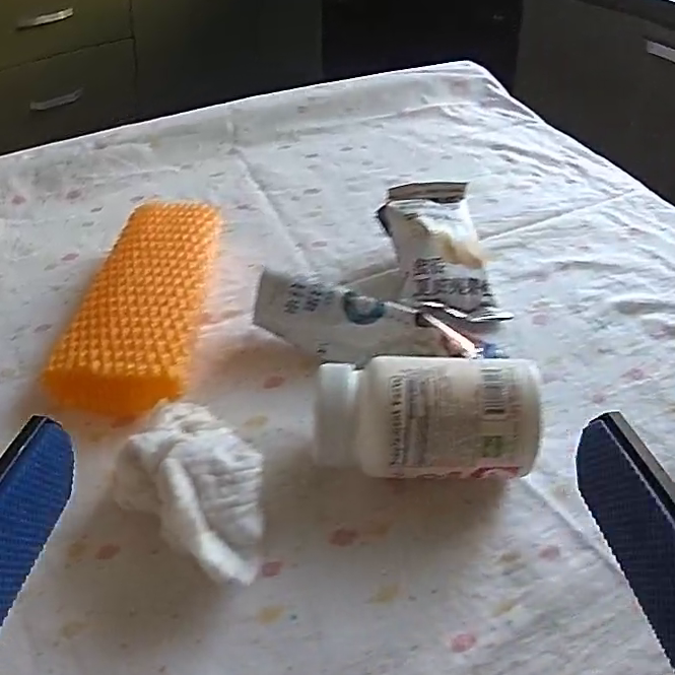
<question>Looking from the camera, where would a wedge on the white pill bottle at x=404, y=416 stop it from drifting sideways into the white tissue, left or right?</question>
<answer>left</answer>
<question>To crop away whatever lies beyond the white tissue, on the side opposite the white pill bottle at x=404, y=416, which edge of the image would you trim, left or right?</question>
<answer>left</answer>
